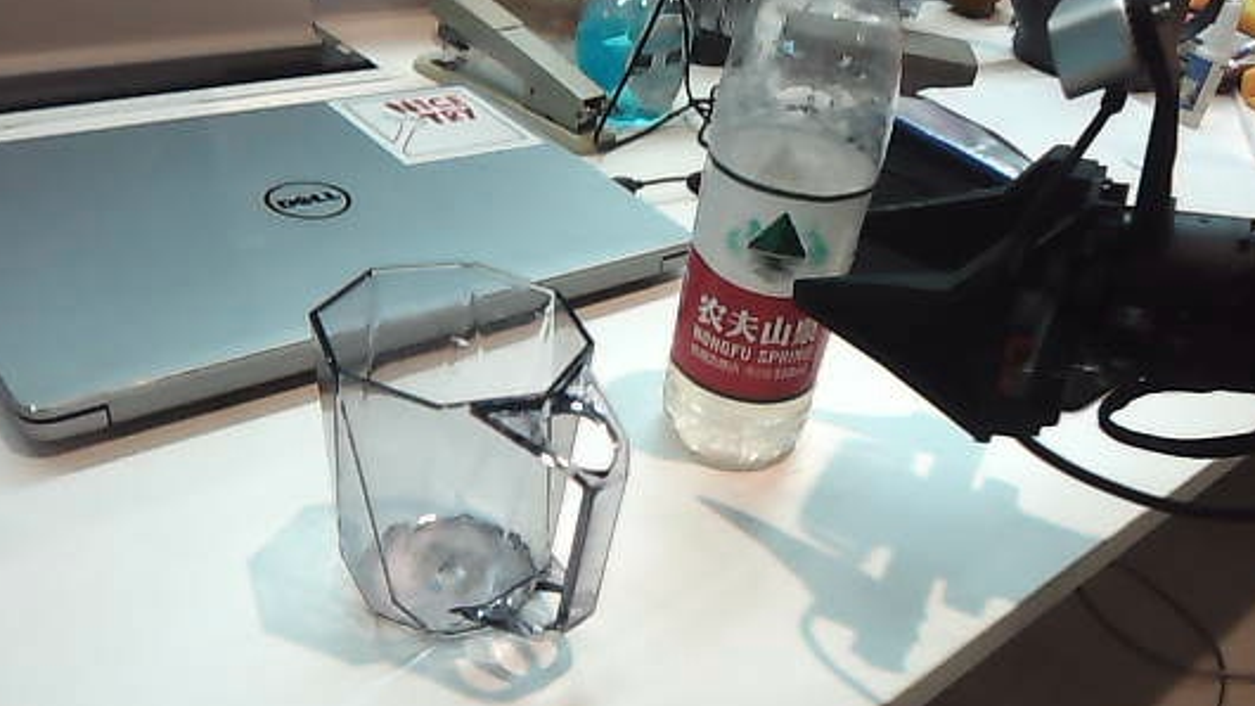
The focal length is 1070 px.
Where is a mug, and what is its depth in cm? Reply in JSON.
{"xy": [465, 453], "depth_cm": 30.3}
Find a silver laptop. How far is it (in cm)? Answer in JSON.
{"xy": [235, 219], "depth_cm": 50.6}
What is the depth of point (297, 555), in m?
0.377
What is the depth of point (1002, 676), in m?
1.421
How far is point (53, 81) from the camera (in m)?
0.650
